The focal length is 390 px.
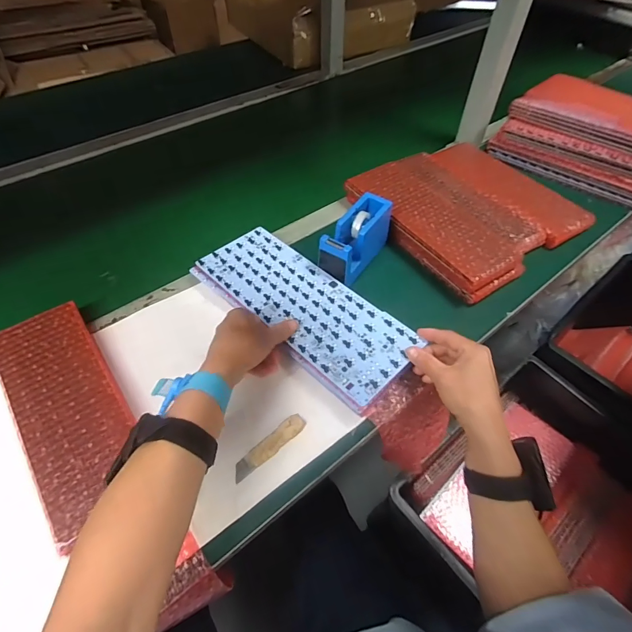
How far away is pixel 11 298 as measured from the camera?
725 mm

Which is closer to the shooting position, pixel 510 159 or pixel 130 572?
pixel 130 572

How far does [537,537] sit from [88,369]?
0.503 meters

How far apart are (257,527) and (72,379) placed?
0.263 m

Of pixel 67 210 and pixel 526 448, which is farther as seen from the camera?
pixel 67 210

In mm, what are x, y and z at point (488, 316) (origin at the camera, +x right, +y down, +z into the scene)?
(380, 2, 855)

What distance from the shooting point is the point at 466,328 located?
2.879 feet

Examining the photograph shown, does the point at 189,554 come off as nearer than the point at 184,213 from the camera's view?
Yes

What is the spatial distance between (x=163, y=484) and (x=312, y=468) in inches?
6.81

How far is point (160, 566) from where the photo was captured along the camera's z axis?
0.272 metres

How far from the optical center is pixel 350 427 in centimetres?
43.3

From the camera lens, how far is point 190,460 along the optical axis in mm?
316

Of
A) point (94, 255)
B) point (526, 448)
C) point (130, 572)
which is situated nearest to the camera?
point (130, 572)

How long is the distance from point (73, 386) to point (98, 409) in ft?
0.146

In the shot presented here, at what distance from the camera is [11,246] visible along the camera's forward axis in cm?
71.8

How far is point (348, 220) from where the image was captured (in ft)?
1.774

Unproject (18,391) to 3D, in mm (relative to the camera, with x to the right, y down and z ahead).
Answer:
(-329, 84, 431)

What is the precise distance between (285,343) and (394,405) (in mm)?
146

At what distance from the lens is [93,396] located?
16.92 inches

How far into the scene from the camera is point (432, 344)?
1.531ft

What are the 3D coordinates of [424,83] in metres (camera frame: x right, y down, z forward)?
(0.360, -0.770, 1.288)

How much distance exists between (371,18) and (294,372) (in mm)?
1077

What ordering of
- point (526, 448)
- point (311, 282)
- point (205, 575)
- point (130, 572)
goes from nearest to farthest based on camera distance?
point (130, 572) → point (205, 575) → point (526, 448) → point (311, 282)
